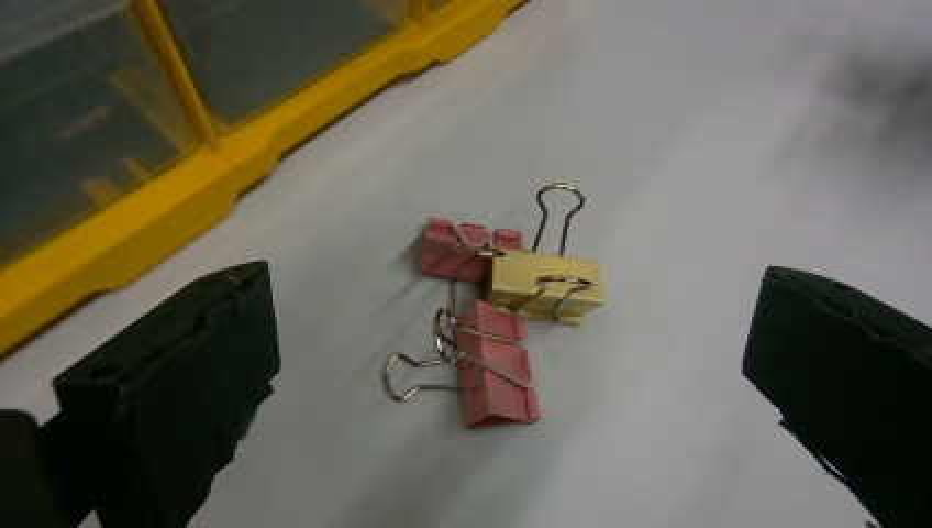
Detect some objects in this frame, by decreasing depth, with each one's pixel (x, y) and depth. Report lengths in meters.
1. pink binder clip: [464, 251]; 0.187 m
2. yellow binder clip: [561, 289]; 0.177 m
3. pink binder clip: [484, 333]; 0.172 m
4. yellow storage organizer: [165, 62]; 0.154 m

